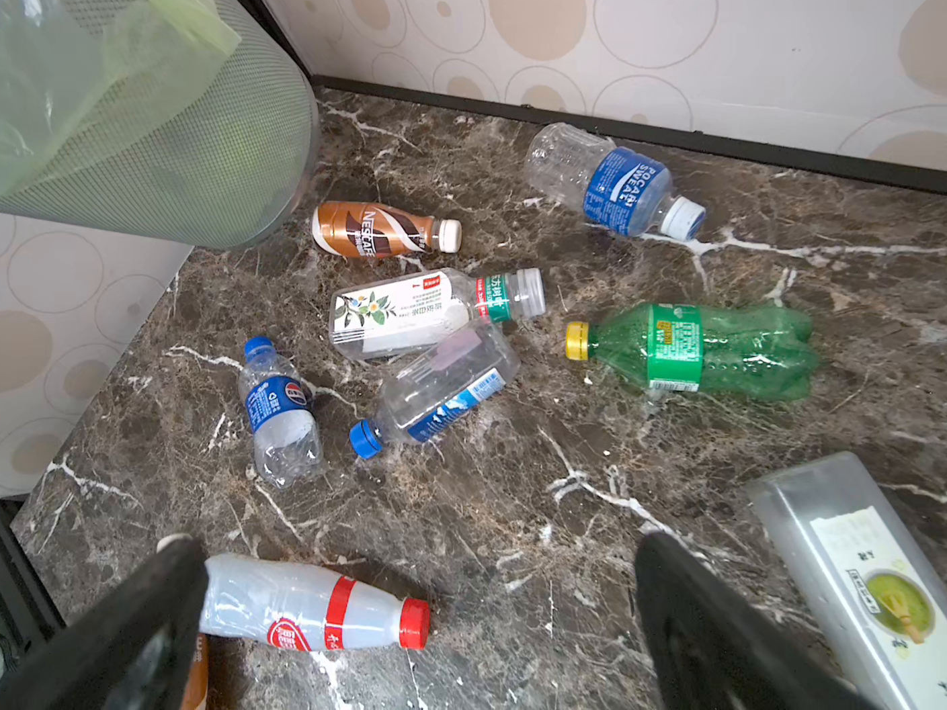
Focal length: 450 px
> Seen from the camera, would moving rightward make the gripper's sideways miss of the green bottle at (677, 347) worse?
no
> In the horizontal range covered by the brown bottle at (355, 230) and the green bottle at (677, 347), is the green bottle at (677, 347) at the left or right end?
right
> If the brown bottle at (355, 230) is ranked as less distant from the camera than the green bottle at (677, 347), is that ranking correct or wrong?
wrong
